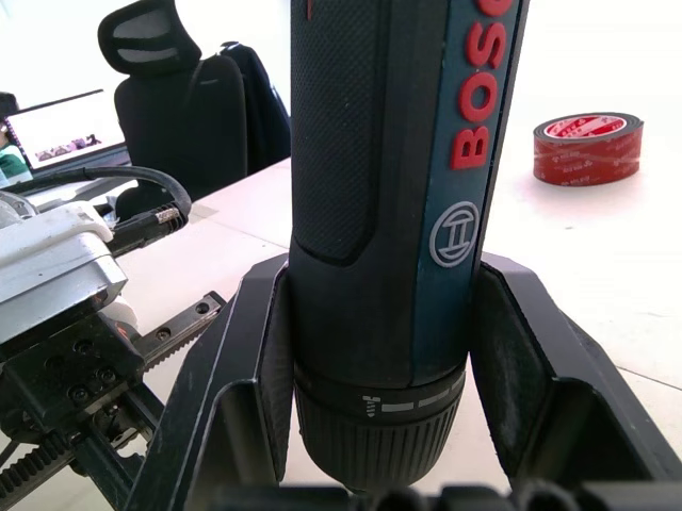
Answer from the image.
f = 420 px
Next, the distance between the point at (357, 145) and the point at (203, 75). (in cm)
106 cm
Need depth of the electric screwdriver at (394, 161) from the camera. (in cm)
6 cm
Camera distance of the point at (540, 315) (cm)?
7 cm
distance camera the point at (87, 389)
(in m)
0.13 m
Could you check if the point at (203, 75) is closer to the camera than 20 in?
no
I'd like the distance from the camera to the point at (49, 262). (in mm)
104 mm
